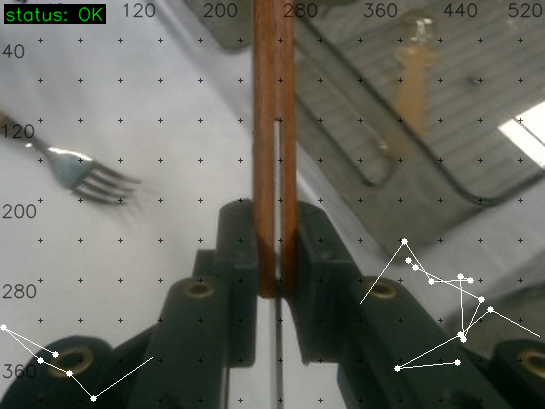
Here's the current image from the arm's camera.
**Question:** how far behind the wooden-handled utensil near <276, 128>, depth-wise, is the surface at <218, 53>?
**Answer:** Looks like 0.170 meters.

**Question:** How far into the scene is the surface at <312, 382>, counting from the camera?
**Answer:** Approximately 0.172 meters.

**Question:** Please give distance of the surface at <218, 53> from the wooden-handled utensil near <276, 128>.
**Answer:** I get 0.196 meters.

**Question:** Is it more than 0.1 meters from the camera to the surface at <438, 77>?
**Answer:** Yes

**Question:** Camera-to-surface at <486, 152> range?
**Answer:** Somewhere near 0.238 meters.

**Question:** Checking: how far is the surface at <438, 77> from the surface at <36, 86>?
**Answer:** I'd say 0.272 meters.

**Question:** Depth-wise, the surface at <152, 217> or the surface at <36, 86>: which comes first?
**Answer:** The surface at <152, 217>, I think.

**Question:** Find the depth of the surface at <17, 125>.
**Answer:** The depth is 0.211 meters.

